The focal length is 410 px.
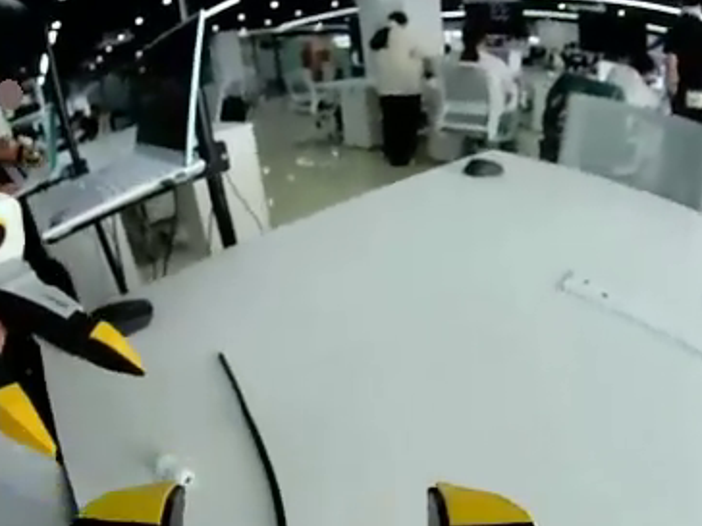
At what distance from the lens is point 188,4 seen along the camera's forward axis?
0.570 m

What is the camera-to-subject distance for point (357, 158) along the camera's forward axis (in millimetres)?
4057

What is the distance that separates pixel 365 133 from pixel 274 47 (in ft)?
7.107

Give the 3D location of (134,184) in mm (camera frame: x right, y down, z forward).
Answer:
(-314, -122, 532)

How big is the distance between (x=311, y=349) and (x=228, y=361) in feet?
0.292

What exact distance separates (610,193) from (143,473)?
1024mm

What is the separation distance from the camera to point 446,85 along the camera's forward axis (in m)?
2.966

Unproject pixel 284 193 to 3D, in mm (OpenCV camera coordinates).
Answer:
(-537, -575, 3298)

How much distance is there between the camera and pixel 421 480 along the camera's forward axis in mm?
275

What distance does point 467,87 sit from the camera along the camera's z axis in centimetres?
286.2

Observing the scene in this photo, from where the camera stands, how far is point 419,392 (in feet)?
1.176

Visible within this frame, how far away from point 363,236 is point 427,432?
397 mm

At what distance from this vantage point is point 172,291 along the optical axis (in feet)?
1.781

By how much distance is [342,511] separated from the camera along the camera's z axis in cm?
25.4

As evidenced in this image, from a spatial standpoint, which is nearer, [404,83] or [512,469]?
[512,469]

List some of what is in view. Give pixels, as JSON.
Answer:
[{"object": "cable", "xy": [269, 471]}, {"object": "gland", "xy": [170, 474]}]

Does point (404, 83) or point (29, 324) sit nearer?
point (29, 324)

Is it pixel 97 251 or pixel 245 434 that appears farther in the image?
pixel 97 251
